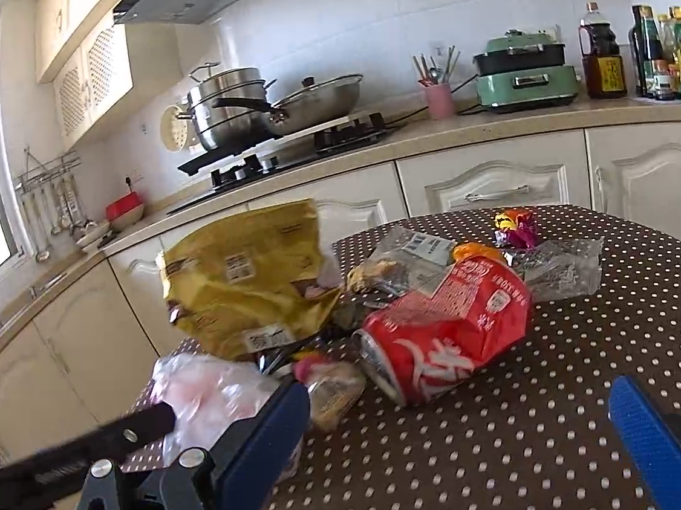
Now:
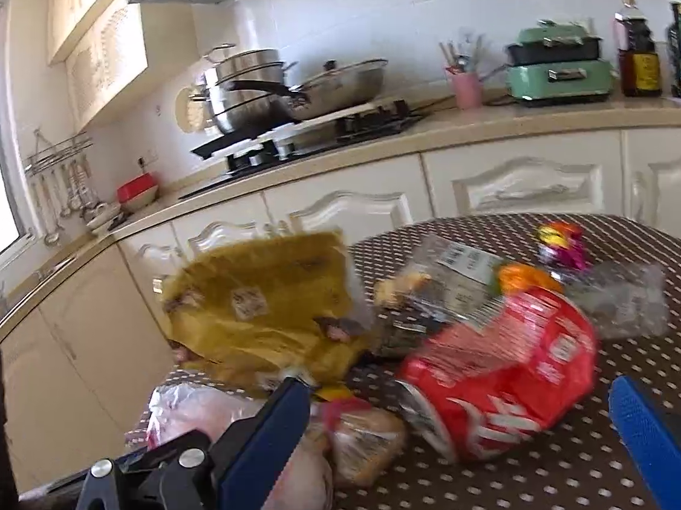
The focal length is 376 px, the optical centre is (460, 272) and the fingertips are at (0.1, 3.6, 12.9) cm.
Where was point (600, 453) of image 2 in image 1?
[536, 393]
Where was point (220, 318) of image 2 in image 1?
[213, 281]
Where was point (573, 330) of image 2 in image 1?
[507, 288]
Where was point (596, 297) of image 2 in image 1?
[541, 269]
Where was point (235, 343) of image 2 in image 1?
[225, 301]
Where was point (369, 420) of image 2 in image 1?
[334, 370]
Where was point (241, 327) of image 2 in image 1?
[230, 288]
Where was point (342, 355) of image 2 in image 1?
[317, 316]
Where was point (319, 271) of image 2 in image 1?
[298, 236]
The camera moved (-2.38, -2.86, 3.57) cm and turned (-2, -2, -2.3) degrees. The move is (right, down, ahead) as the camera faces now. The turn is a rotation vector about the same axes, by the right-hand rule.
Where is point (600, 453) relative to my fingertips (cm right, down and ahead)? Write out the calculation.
Match in image 1: (536, 393)
Lens distortion: too large to triangulate
Depth ≈ 16.7 cm
Right of the camera ≈ 7.2 cm
Down from the camera ≈ 9.3 cm
Offset = (right, down, depth) − fingertips = (7.2, 9.3, 16.7) − (0.1, 3.6, 12.9) = (7.1, 5.7, 3.8) cm
Between the fingers? no
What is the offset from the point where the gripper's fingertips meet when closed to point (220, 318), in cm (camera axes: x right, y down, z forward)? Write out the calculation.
Match in image 1: (213, 281)
Lens distortion: too large to triangulate
Depth ≈ 18.0 cm
Right of the camera ≈ -13.6 cm
Down from the camera ≈ 2.6 cm
Offset = (right, down, depth) − fingertips = (-13.6, 2.6, 18.0) − (0.1, 3.6, 12.9) = (-13.7, -1.0, 5.1) cm
Between the fingers? no
